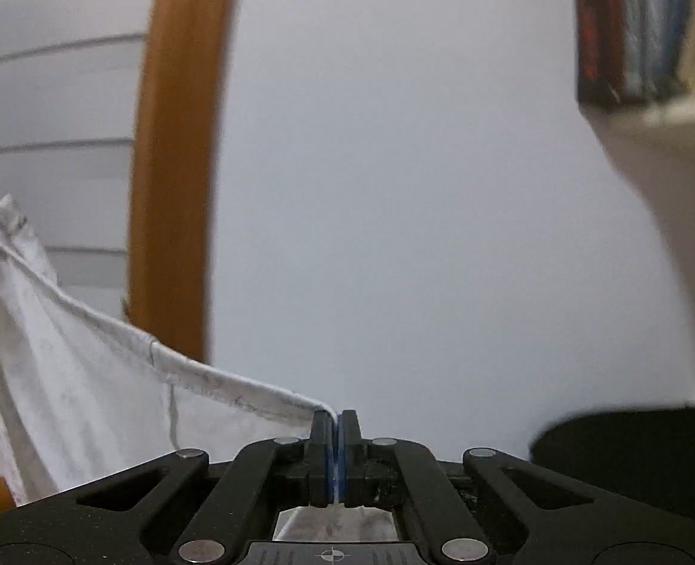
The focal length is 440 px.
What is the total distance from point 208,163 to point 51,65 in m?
0.280

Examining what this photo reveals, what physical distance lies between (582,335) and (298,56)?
1.264 feet

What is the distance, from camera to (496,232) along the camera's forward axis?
39.6cm

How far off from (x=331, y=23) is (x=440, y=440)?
0.411 meters

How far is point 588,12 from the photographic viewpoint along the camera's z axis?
0.321 m

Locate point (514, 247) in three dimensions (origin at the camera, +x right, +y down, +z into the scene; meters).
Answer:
(0.156, -0.033, 0.400)

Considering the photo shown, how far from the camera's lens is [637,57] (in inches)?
11.09

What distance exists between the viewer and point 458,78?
368 mm

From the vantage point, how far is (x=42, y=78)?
40.4 centimetres

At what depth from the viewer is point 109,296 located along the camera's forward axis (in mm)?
461

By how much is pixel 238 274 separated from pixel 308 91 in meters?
0.172

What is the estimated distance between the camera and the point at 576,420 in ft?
1.302

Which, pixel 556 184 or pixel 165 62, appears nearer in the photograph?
pixel 165 62

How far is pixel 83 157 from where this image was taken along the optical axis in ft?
1.411

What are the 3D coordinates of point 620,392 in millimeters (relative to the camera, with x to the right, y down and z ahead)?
(312, 120, 435)

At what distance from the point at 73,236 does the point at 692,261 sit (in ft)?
2.351

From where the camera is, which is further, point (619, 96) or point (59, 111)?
point (59, 111)

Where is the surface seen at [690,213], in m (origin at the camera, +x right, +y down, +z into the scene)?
(0.392, -0.084, 0.401)

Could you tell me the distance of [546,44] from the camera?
362 millimetres

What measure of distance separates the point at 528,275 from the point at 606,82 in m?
0.197

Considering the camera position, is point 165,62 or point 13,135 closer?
point 165,62
